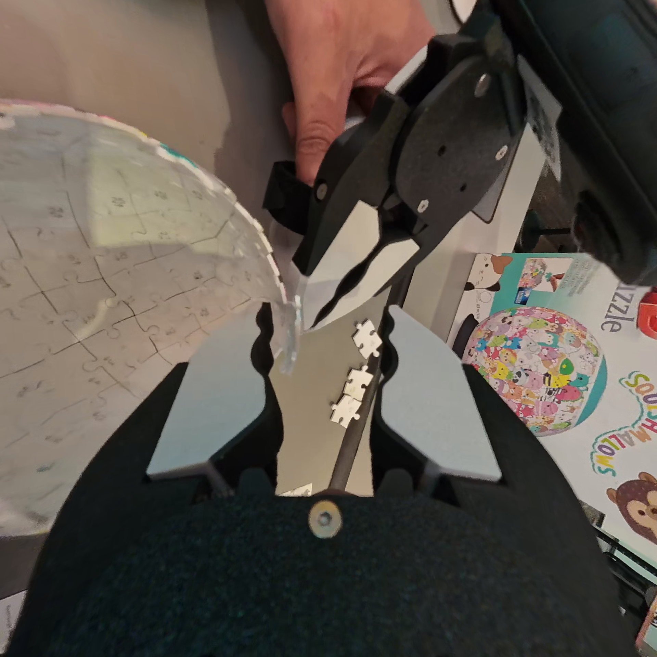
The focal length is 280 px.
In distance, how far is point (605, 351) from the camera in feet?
0.702

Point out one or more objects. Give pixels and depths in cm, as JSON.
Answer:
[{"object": "puzzle box", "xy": [533, 373], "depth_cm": 25.0}, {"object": "half-built puzzle ball", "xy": [106, 284], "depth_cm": 14.9}]

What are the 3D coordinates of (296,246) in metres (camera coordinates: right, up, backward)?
(-0.017, 0.045, -0.151)

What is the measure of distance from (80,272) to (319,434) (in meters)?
0.212

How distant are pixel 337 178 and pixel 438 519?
0.104 m

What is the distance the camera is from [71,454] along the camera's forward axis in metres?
0.113

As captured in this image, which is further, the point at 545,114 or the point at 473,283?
the point at 473,283

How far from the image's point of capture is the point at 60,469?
0.106 meters

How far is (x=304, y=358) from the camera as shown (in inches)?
9.18

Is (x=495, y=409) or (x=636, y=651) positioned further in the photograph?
(x=495, y=409)

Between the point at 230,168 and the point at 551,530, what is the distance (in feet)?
0.693

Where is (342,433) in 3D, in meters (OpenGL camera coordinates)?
(0.014, -0.105, -0.276)

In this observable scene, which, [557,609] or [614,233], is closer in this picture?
[557,609]

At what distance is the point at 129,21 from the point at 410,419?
8.72 inches

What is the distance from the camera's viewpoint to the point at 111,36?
0.134 metres

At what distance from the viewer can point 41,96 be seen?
0.127 meters

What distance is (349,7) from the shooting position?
4.19 inches

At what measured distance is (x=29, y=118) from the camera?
69mm
